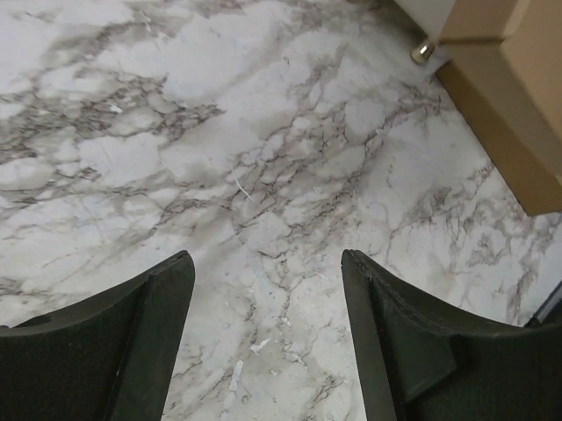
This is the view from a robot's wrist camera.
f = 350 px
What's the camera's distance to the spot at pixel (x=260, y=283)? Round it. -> 30 centimeters
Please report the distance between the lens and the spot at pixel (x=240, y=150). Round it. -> 32 centimeters
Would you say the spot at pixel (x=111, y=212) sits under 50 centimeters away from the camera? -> Yes
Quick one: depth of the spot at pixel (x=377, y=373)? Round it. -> 10 centimeters
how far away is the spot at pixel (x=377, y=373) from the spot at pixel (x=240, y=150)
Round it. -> 25 centimeters
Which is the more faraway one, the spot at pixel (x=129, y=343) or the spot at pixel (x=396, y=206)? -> The spot at pixel (x=396, y=206)
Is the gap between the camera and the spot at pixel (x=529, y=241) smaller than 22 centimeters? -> No
